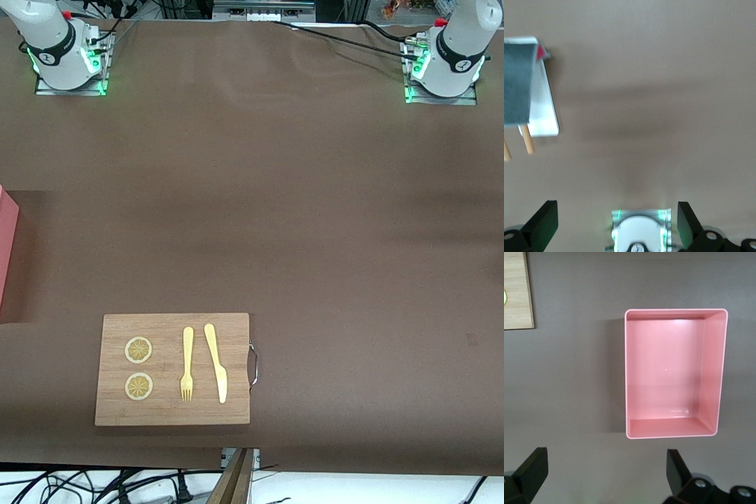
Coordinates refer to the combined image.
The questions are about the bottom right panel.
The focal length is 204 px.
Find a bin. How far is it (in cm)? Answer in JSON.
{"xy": [676, 374], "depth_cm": 59.7}
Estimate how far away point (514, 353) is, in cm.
56.5
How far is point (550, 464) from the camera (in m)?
0.64
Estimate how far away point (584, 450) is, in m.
0.64
